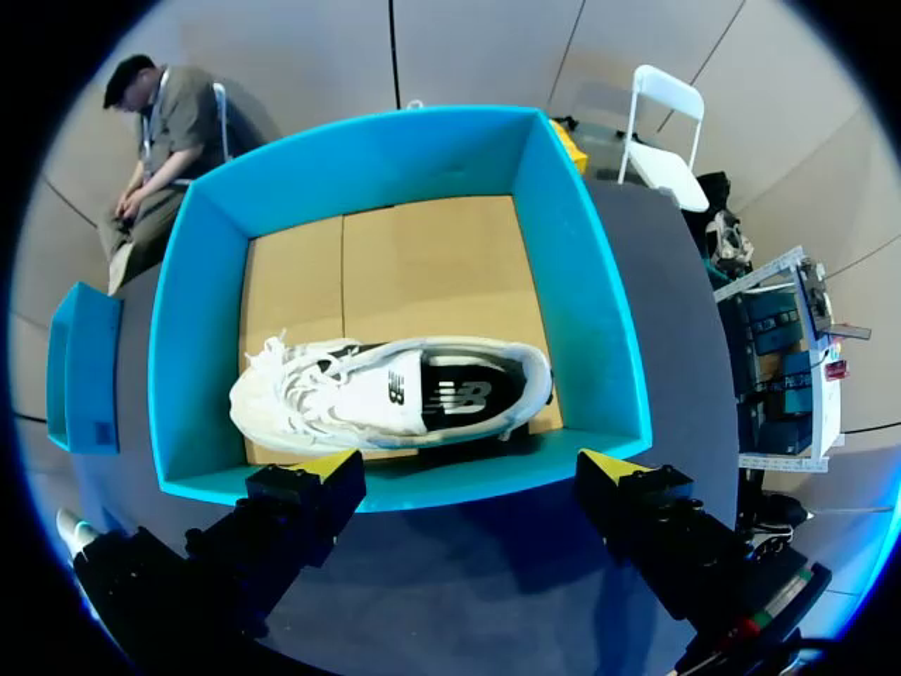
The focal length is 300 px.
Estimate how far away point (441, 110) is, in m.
0.200
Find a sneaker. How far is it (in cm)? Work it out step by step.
Location: (417, 393)
Edge pixels: (390, 342), (390, 448)
Apparent span = 448 - 342 = 106 px
True span ~ 6.8 cm
Depth = focal length * true span / apparent span = 300 * 6.8 / 106 = 19.2 cm
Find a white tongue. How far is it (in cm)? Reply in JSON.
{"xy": [380, 397], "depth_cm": 18.1}
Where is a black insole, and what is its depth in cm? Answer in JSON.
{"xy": [461, 395], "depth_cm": 24.4}
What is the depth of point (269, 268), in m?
0.294
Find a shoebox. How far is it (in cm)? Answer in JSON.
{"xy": [376, 165], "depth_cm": 25.1}
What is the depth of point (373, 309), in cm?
29.7
